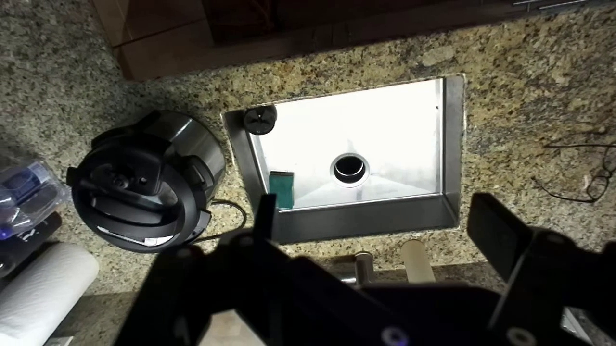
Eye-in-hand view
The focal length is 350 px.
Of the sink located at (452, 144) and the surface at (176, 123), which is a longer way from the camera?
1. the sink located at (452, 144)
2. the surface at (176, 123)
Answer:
1
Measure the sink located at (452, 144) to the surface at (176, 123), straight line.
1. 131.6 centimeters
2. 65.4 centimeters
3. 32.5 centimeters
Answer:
2
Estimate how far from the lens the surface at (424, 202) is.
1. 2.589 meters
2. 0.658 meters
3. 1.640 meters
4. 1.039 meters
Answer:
4
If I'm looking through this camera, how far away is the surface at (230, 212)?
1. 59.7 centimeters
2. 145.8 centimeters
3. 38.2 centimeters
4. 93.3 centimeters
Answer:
4
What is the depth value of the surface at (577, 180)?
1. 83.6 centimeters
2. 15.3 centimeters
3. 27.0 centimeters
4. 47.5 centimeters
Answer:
1
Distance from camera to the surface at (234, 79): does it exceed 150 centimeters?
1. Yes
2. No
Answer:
2
